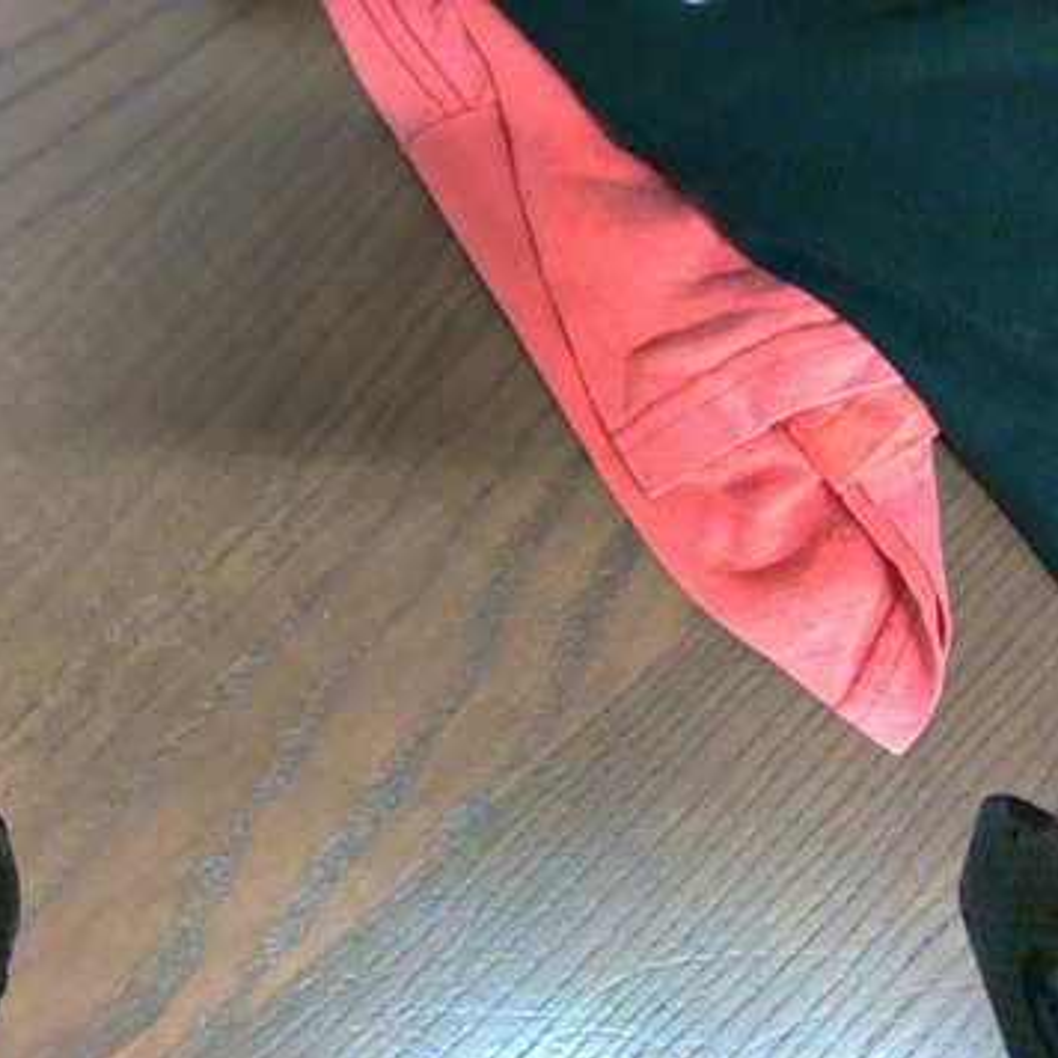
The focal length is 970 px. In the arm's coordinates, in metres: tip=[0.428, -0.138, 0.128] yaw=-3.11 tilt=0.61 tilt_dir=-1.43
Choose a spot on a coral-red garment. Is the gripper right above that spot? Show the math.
Coral-red garment: at (750, 426)
Spot straight below the gripper: (524, 778)
Gap right in the picture ≈ 0.051 m
Gap up in the picture ≈ 0.078 m
Picture right, in the arm's axes = (cos(yaw), sin(yaw)) = (cos(-3.11), sin(-3.11)) = (-1.000, -0.032)
Picture up, in the arm's axes = (-sin(yaw), cos(yaw)) = (0.032, -1.000)
Move = gap right × picture right + gap up × picture up = 0.051 × (-1.000, -0.032) + 0.078 × (0.032, -1.000) = (-0.049, -0.080) m
Goal = tip + move = (0.428, -0.138) + (-0.049, -0.080) = (0.379, -0.218) m
Length of the move = √((-0.049)² + (-0.080)²) = 0.094 m
Lined up (within 0.02 m)? 0.094 ≥ 0.02, so no
